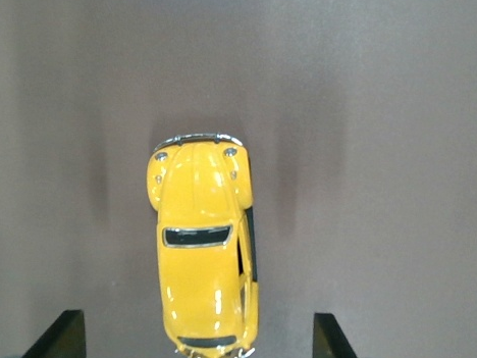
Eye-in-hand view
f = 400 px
<question>the car located at (204, 260) less than 4.5 centimeters from the end effector fingertips
(Y/N)</question>
<answer>Y.</answer>
